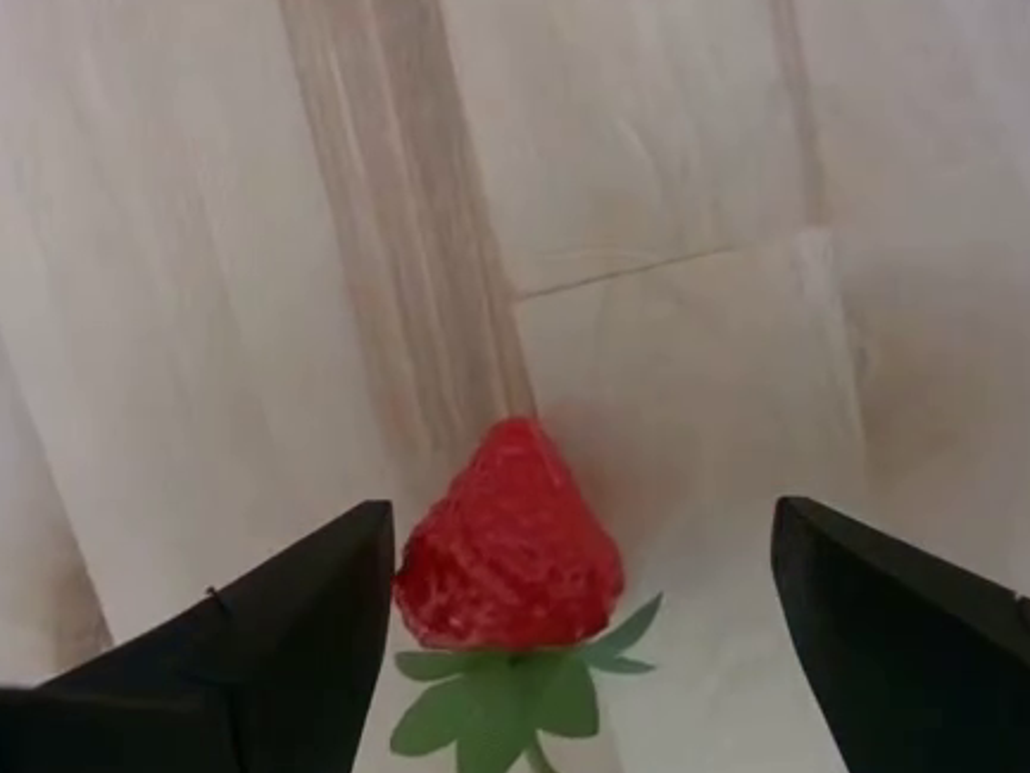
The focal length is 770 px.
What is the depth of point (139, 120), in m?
0.123
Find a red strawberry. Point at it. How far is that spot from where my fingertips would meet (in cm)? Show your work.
Where the fingertips would meet: at (582, 530), depth ≈ 10.9 cm
Red strawberry: at (512, 581), depth ≈ 10.0 cm
Ahead = object depth − fingertip depth = 10.0 − 10.9 = -0.9 cm
Right of the fingertips ≈ -1.0 cm
Down from the fingertips ≈ 0.5 cm
Straight-line distance = √(ahead² + right² + down²) = √((-0.9)² + (-1.0)² + 0.5²) = 1.4 cm
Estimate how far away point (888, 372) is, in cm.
10.8
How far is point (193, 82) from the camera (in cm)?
12.0
